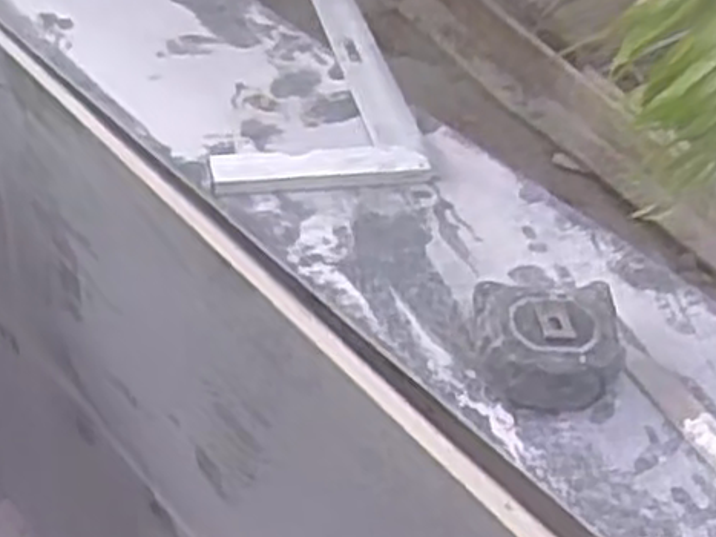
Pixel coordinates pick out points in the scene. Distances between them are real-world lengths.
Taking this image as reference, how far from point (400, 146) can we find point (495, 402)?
0.865 ft

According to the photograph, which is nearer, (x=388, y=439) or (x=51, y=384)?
(x=388, y=439)

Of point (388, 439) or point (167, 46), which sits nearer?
point (388, 439)

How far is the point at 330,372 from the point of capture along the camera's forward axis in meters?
0.715

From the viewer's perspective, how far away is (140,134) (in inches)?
32.15

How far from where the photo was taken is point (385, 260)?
718 mm

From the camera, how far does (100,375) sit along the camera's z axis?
1077mm

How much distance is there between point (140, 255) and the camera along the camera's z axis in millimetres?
894

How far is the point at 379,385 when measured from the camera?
67.5 centimetres

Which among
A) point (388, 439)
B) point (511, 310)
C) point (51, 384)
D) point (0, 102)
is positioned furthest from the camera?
point (51, 384)

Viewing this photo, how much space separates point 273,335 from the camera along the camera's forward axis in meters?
0.756

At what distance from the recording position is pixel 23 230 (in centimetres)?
111.7

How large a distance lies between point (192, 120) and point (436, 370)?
31.7cm

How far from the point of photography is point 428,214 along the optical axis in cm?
76.3

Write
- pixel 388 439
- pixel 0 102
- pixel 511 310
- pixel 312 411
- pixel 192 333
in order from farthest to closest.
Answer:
pixel 0 102, pixel 192 333, pixel 312 411, pixel 388 439, pixel 511 310

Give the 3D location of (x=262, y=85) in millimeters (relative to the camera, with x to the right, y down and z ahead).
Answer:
(-79, -149, 881)

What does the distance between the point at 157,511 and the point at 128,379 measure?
0.610 feet

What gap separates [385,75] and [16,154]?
39.4cm

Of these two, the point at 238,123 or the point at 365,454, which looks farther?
the point at 238,123

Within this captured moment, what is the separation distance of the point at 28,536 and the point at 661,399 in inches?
49.34

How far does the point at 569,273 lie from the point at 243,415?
0.294m

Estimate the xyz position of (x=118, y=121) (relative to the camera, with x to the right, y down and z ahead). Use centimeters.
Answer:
(-18.7, -11.4, 83.3)

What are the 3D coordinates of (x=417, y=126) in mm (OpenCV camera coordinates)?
(46, -110, 847)
